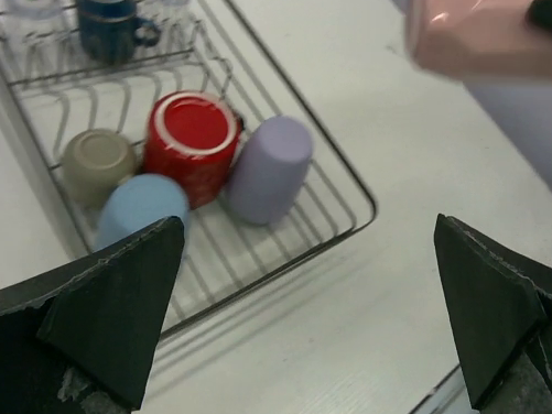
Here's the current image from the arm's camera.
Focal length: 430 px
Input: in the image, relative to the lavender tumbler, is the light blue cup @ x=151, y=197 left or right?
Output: left
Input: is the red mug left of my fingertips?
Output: yes
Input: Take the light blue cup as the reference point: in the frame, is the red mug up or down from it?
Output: up
